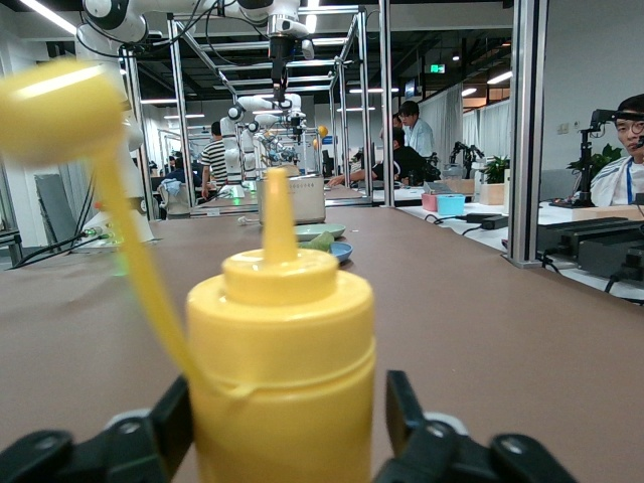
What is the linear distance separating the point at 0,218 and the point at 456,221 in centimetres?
205.4

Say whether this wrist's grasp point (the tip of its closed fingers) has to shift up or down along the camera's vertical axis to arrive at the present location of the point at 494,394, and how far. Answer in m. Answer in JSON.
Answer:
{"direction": "down", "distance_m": 0.074}

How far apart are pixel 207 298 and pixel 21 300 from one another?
2.539ft

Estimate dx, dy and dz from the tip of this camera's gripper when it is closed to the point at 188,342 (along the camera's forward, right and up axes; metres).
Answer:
(-0.048, -0.030, 0.030)

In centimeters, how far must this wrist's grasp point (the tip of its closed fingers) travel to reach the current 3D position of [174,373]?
29.4

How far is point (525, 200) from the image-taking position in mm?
735

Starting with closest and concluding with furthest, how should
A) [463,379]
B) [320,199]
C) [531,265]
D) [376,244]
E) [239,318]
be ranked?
1. [239,318]
2. [463,379]
3. [531,265]
4. [376,244]
5. [320,199]

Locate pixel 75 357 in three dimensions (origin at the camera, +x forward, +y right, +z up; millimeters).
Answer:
(453, -292, -135)

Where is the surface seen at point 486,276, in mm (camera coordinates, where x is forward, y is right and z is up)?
(691, 289, -59)

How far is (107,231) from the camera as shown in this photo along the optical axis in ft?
3.772

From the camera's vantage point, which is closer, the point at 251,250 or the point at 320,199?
the point at 251,250

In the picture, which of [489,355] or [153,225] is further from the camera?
[153,225]

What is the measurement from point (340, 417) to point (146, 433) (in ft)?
0.180

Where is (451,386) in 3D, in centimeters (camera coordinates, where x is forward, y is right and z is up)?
(35.6, 11.7, -13.2)

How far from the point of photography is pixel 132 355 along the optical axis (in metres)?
0.455

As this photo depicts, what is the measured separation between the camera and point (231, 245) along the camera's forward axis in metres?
1.124

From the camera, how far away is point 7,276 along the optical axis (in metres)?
0.881

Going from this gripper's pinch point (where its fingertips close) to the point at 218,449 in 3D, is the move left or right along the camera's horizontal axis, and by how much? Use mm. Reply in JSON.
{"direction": "left", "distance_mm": 20}

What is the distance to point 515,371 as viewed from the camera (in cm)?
37.6

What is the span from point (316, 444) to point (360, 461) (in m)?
0.023

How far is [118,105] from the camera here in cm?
8.8

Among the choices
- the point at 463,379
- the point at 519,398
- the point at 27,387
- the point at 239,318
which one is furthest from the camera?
the point at 27,387

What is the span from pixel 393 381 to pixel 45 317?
2.126ft

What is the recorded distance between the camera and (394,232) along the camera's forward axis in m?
1.171

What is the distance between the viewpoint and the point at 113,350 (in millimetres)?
470

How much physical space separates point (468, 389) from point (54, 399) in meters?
0.389

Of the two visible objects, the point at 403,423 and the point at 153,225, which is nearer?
the point at 403,423
